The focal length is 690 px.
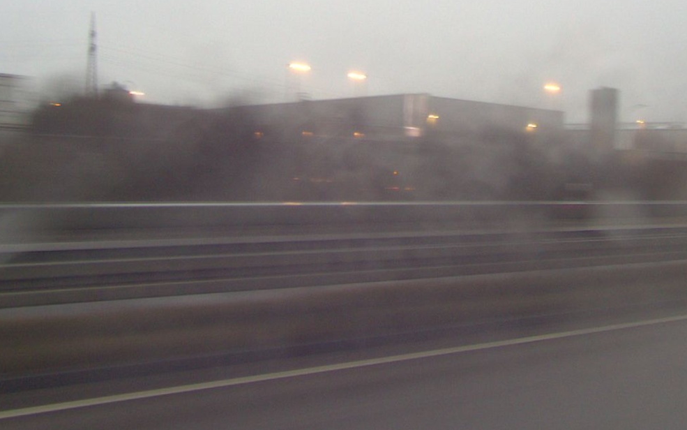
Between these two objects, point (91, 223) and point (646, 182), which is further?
point (646, 182)

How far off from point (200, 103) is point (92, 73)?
19445mm

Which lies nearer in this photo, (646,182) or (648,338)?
(648,338)

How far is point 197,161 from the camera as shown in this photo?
2062 centimetres

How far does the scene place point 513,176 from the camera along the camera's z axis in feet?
87.9

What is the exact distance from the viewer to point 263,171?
22.2 metres

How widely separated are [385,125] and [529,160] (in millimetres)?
6063

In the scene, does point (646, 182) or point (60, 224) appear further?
point (646, 182)

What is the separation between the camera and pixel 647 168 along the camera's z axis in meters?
32.4

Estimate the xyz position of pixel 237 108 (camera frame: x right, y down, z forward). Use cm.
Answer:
(-331, -320, 2128)

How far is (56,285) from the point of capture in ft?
17.1

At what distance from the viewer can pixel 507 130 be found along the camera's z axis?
2929 cm

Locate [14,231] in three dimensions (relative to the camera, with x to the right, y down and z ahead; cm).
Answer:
(-257, 12, 537)

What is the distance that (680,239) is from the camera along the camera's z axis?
9.30 m

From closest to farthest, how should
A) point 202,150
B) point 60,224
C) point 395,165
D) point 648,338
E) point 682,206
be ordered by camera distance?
point 60,224, point 648,338, point 682,206, point 202,150, point 395,165

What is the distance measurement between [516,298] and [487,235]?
3.49 ft

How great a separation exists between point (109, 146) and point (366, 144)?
8.91m

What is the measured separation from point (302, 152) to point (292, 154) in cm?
64

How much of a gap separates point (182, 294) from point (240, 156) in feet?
52.3

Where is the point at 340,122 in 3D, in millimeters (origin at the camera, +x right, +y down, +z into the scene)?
(-114, -3145, 24134)

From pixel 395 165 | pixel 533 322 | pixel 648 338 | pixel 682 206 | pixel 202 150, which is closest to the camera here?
pixel 648 338

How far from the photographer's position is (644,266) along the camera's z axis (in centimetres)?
954

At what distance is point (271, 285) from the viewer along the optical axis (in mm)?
6435
